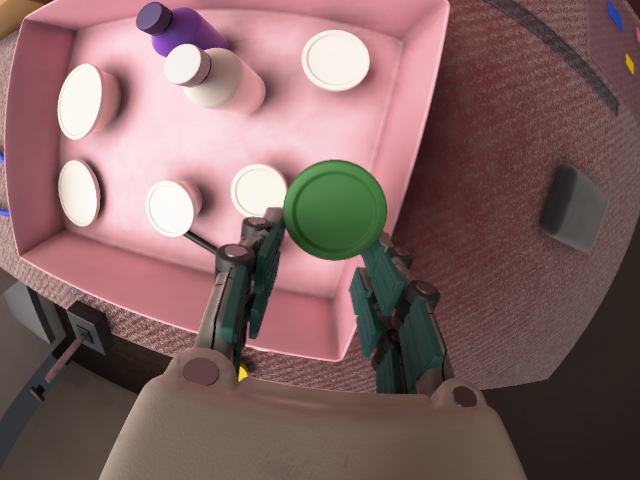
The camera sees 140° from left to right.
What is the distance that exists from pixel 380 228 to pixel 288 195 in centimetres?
5.1

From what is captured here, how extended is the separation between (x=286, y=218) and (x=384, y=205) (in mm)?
51

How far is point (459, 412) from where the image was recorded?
45mm

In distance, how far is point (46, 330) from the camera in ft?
2.42

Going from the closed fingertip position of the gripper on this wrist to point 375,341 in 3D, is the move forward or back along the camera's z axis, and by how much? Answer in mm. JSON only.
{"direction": "back", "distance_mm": 31}

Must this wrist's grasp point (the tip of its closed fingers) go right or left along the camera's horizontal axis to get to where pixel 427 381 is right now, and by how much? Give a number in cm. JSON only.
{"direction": "right", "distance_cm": 3.1}

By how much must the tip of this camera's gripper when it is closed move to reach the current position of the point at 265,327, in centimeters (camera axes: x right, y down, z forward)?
(-6.6, 8.8, 14.9)

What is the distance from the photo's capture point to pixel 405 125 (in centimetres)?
21.6

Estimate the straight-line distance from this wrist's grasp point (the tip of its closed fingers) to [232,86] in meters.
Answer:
0.16

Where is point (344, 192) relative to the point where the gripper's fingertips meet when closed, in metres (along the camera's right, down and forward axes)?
(0.012, -0.040, -0.018)

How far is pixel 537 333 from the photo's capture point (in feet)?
1.50

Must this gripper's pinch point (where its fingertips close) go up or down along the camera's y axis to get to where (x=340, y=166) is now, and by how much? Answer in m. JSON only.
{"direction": "up", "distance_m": 0.052}

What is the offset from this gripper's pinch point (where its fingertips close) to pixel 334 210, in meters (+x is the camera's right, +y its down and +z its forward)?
(0.007, -0.031, -0.014)

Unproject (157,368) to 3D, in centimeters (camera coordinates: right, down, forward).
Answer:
(-123.4, 97.6, 155.9)

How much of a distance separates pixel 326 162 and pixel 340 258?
0.05 meters

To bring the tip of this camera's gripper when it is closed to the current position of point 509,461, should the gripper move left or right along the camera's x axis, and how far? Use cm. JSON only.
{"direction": "right", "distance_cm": 4.0}

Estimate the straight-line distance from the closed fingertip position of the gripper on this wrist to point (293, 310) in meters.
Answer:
0.21

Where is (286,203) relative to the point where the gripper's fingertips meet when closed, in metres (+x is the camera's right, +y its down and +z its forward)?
(-0.017, -0.035, -0.017)

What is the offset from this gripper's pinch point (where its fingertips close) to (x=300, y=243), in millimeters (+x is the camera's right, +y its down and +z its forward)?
(-11, -14, -8)

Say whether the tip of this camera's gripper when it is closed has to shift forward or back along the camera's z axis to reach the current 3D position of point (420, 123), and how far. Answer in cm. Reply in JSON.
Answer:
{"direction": "forward", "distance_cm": 3.3}
